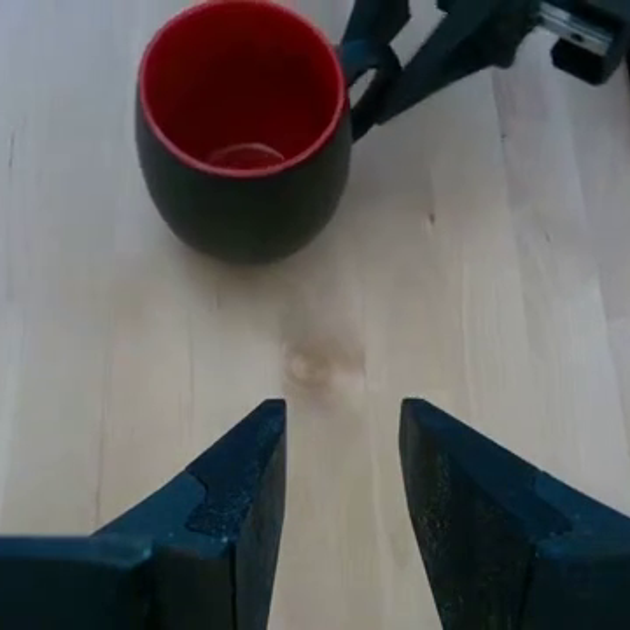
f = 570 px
Operator: lateral offset of the handle from the gripper fingers? Measure in mm. Answer in JSON. Use signs: + is left.
Robot: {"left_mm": -27}
Operator: Quick one: depth of the black mug? Measure in mm. Answer in JSON.
Robot: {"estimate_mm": 303}
Operator: What lateral offset do the fingertips have to make up to be aligned with the black mug? Measure in mm. Answer in JSON. Count left as positive.
Robot: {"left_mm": 31}
Operator: In the wrist camera, up or down from the end effector centerline, how far is the handle? Measure in mm. Answer in JSON. Use signs: + is up.
Robot: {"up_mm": 84}
Operator: how far in front of the tool tip is the handle, along the approach
Measure in mm. Answer in JSON.
Robot: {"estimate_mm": 209}
Operator: In the wrist-mounted camera's picture, how far above or below the tool's aim does the black mug appear? Measure in mm. Answer in JSON. Use signs: + is up.
Robot: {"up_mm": 49}
